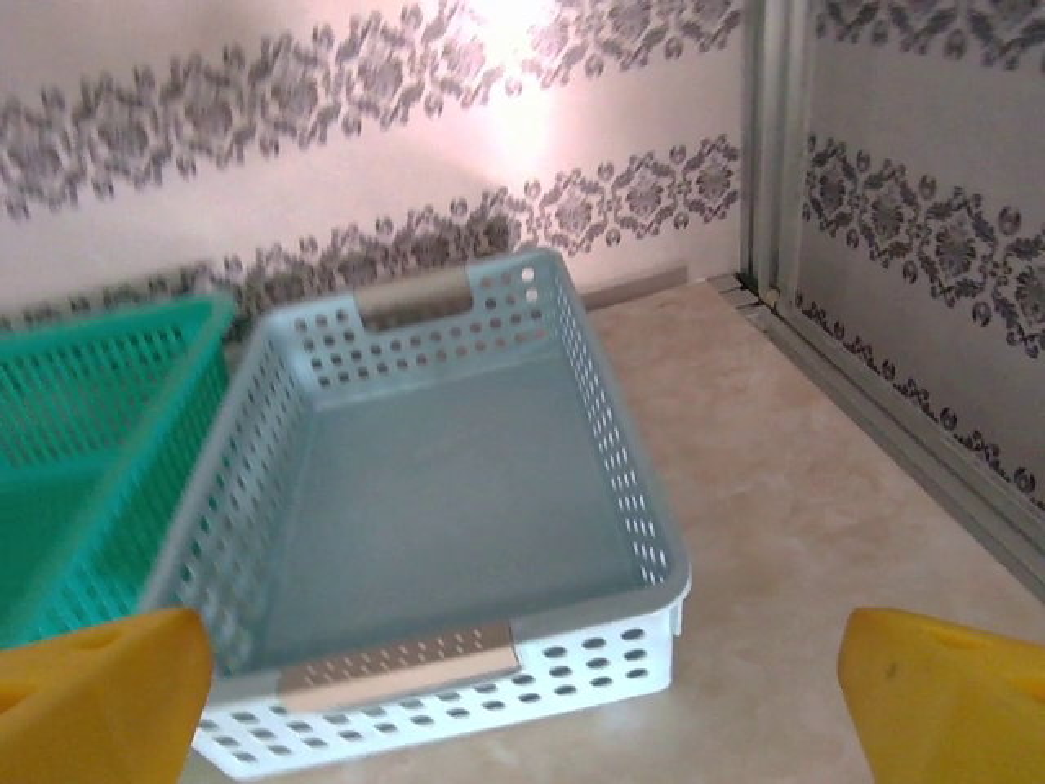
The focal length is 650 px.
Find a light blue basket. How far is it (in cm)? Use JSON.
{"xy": [422, 489], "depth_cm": 39.1}
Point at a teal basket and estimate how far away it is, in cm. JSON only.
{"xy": [110, 399], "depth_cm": 45.6}
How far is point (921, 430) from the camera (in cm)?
39.3
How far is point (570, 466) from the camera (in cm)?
38.3
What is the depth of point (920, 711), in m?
0.077
